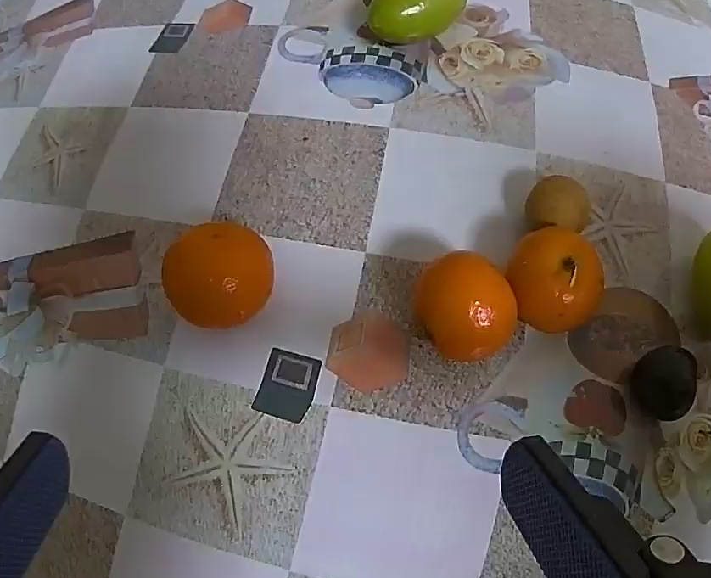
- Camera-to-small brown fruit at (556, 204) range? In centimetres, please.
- 18.6 cm.
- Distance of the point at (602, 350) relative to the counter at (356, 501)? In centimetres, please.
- 10.9 cm.
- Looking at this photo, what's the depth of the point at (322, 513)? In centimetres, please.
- 17.1 cm.
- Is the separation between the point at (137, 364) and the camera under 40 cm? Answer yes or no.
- Yes.
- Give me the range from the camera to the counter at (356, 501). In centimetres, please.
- 17.2 cm.
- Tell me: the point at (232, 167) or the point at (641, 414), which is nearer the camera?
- The point at (641, 414).
